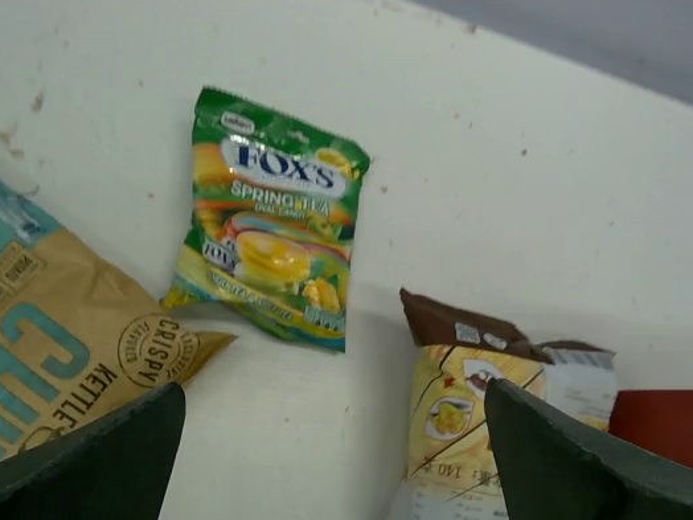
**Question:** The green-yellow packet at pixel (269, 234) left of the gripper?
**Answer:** Yes.

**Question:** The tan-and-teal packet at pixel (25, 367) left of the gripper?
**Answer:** Yes.

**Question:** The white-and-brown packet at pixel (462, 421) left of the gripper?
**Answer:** No.

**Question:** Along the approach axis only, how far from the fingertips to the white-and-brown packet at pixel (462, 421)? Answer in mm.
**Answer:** Roughly 69 mm.

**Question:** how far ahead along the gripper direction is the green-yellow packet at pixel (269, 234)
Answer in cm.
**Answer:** The green-yellow packet at pixel (269, 234) is 18.7 cm ahead.

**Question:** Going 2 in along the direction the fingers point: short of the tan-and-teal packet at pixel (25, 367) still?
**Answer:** Yes.

